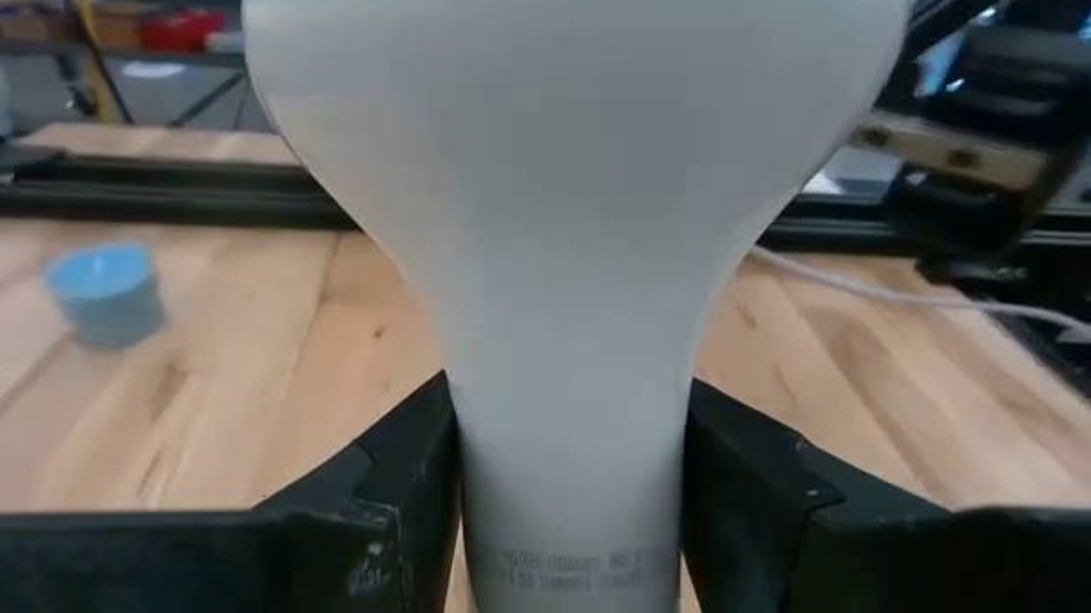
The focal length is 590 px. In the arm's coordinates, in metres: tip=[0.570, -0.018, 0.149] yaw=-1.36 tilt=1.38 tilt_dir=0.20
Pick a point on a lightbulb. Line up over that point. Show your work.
Lightbulb: at (561, 118)
Where the gripper would land: below the picture
Error right in the picture ≈ -0.009 m
Error up in the picture ≈ -0.022 m (measured parallel to the ground, though from here the point appears above the landing spot)
Picture right, in the arm's axes = (cos(yaw), sin(yaw)) = (cos(-1.36), sin(-1.36)) = (0.209, -0.978)
Picture up, in the arm's axes = (-sin(yaw), cos(yaw)) = (0.978, 0.209)
Move = error right × picture right + error up × picture up = -0.009 × (0.209, -0.978) + (-0.022) × (0.978, 0.209) = (-0.023, 0.004) m
Target = tip + move = (0.570, -0.018) + (-0.023, 0.004) = (0.547, -0.014) m
Distance to move = √((-0.023)² + 0.004²) = 0.023 m
Lined up already (within 0.02 m)? 0.023 ≥ 0.02, so no
